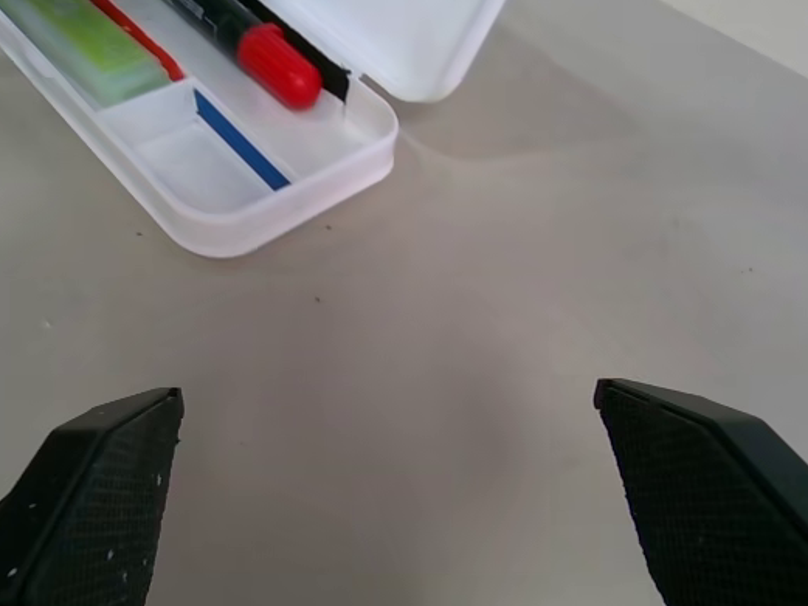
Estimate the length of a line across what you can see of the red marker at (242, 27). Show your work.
Real span ≈ 1.6 cm
Endpoints: (223, 49), (253, 15)
Apparent span = √((253 − 223)² + (49 − 15)²) = 45 px
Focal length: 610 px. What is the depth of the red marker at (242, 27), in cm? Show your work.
Depth = focal length × real span ÷ apparent span = 610 × 1.6 ÷ 45 = 21.7 cm
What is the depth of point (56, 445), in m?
0.071
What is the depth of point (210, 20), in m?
0.226
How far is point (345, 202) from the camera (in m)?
0.203
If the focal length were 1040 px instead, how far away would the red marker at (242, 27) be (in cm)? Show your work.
Depth = focal length × real span ÷ apparent span = 1040 × 1.6 ÷ 45 = 37.0 cm
